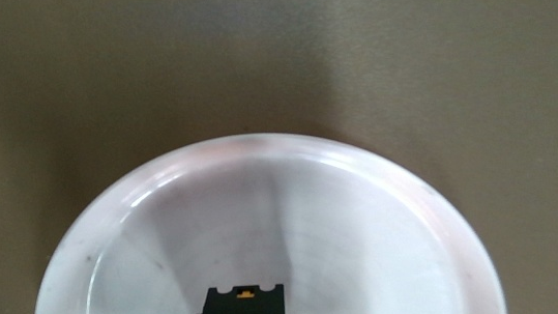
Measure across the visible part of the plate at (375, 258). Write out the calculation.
True span ≈ 16.7 cm
Edges: (56, 249), (501, 292)
Span in the image = √((501 − 56)² + (292 − 249)²) = 447 px
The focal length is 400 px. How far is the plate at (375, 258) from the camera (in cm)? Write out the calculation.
Depth = focal length × true span / span in the image = 400 × 16.7 / 447 = 14.9 cm
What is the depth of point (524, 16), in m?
0.136
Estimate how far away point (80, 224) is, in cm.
14.3
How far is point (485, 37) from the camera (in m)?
0.138
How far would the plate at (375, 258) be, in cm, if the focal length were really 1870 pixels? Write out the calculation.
Depth = focal length × true span / span in the image = 1870 × 16.7 / 447 = 69.9 cm
